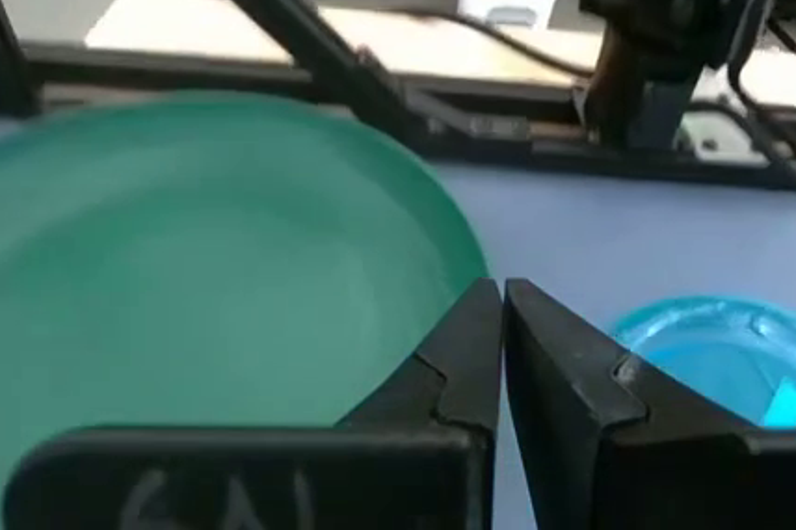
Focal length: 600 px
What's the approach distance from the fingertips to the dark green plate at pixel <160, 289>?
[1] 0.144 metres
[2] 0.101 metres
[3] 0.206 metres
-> 1
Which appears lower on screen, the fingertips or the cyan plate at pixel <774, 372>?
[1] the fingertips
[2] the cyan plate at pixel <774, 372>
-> 2
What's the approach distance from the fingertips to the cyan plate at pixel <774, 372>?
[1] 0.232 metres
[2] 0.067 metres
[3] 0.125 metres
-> 3
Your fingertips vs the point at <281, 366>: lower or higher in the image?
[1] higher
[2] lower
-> 1
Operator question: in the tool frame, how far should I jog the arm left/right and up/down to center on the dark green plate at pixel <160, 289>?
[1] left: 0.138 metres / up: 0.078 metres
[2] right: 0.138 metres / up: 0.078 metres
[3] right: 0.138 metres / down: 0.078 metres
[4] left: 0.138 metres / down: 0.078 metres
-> 4
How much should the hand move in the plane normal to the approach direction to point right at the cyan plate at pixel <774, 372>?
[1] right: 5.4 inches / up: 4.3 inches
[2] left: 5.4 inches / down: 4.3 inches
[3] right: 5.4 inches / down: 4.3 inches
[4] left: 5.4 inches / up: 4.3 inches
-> 3
